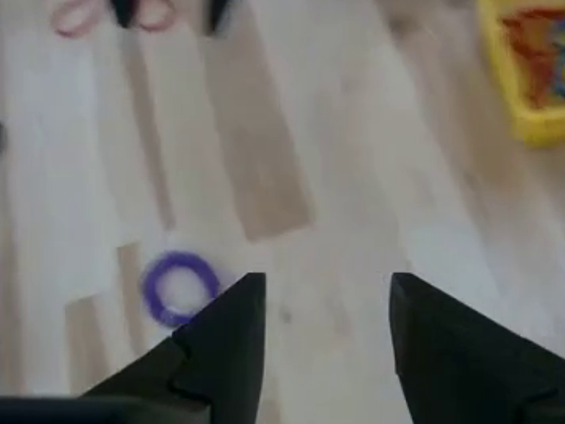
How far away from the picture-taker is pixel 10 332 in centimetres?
34.3

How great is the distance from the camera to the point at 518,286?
0.288 meters

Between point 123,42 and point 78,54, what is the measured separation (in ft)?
0.128

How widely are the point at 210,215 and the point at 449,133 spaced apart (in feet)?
0.532

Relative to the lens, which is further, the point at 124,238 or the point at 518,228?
the point at 124,238

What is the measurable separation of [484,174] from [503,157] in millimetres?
16

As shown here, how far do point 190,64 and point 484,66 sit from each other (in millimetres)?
208

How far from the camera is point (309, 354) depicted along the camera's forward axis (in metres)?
0.300

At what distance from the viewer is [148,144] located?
37.0 centimetres

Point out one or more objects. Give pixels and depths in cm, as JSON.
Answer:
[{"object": "coil", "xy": [180, 286], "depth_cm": 32.9}]

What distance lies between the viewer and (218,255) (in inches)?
13.02

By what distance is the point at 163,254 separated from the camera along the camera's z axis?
337mm

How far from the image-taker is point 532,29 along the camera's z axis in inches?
12.94

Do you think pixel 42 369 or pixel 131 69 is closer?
pixel 42 369

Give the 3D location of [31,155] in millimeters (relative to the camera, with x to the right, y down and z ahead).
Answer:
(-191, -43, 388)

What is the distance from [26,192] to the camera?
1.240 ft

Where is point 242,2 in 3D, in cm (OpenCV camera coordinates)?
(-3.1, -16.1, 39.5)

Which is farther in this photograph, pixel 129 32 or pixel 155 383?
pixel 129 32
